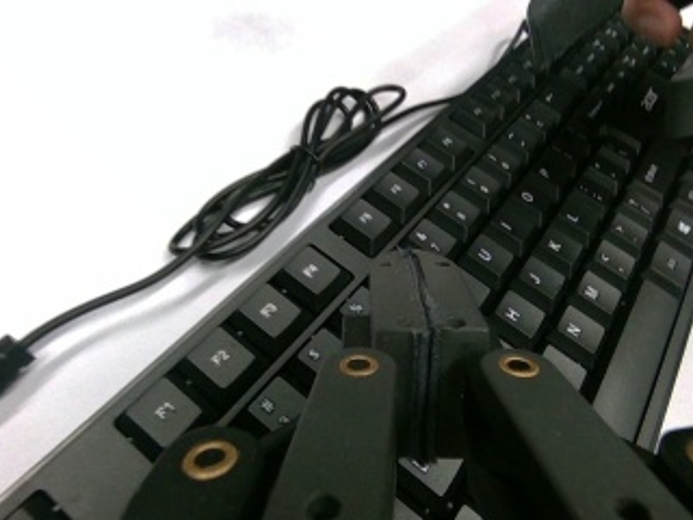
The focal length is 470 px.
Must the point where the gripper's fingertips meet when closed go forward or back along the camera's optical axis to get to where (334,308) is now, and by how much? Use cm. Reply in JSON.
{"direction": "forward", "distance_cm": 3.2}

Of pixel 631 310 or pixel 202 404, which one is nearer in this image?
pixel 202 404

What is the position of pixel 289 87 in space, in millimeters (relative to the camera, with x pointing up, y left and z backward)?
(86, 29, -237)

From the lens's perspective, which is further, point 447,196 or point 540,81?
point 540,81

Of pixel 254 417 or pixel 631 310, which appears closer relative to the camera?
pixel 254 417

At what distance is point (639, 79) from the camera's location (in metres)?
0.26

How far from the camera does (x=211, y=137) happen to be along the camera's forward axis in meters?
0.21

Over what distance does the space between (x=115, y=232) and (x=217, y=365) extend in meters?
0.08

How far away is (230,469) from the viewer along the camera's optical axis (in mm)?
54

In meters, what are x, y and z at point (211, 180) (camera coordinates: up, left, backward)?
(0.032, 0.055, -0.195)

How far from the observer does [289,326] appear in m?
0.14

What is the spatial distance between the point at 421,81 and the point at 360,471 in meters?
0.24

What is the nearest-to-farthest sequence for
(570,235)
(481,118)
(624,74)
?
(570,235), (481,118), (624,74)

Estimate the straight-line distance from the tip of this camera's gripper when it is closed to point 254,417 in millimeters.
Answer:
52

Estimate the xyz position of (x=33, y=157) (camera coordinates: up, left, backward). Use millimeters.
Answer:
(41, 123, -190)

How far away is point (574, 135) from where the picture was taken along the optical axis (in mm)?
212

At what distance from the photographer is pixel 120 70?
0.23 metres

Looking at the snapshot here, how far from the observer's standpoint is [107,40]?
0.24 meters

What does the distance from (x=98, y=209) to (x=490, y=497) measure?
16.8cm

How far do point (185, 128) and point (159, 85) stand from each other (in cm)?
3.3

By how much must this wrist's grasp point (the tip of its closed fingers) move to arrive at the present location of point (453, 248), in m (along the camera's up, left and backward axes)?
(0.012, -0.023, -0.050)

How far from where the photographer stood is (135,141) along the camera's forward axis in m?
0.20

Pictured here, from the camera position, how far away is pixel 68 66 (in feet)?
0.73

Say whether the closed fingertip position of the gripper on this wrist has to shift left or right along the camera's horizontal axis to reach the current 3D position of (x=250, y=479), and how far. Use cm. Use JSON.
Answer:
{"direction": "left", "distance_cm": 2.6}

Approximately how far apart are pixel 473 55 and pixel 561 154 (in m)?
0.10

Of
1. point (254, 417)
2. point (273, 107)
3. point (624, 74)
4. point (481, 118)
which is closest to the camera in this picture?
point (254, 417)

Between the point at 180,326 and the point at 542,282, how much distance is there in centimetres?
12.3
